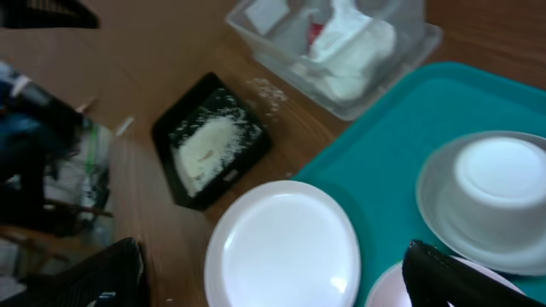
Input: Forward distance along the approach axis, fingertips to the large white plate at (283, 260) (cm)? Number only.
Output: 17.1
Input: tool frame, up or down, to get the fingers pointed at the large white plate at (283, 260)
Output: down
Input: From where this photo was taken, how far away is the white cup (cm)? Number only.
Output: 18.8
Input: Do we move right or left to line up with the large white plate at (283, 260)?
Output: right
